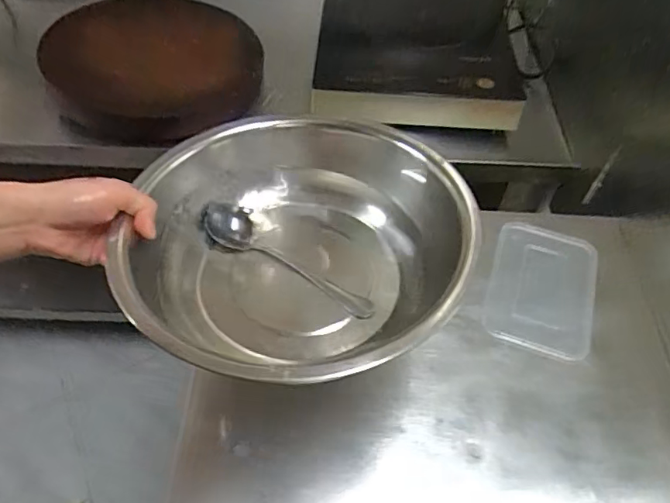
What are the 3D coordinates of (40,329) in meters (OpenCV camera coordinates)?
(-0.737, 0.194, 1.362)

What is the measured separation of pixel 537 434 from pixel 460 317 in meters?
0.138

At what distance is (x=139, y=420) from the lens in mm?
1296

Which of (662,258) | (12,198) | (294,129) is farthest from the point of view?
(662,258)

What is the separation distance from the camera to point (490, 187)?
2.729 ft

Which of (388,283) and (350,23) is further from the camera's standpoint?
(350,23)

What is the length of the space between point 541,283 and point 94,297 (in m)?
1.030

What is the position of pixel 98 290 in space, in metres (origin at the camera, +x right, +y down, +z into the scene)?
(-0.544, 0.089, 1.253)

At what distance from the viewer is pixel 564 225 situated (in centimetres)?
68.2

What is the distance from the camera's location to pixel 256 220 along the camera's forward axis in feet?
1.681

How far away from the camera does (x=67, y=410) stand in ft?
4.353

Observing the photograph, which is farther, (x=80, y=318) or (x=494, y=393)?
(x=80, y=318)

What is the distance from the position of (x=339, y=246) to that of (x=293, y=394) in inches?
6.72

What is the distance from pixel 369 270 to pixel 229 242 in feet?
0.413

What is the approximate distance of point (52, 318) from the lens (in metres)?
1.299

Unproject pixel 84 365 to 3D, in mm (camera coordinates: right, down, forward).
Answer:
(-630, 287, 1369)

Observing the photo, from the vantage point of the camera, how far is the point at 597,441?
0.516 meters

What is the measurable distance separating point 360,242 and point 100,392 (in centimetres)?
109.4

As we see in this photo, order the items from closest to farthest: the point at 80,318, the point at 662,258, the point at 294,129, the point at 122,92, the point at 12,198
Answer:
the point at 12,198
the point at 294,129
the point at 662,258
the point at 122,92
the point at 80,318

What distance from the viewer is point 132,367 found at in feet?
4.425

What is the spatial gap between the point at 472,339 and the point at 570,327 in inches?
4.35

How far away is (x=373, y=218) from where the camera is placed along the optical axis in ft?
1.627

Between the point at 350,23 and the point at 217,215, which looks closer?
the point at 217,215
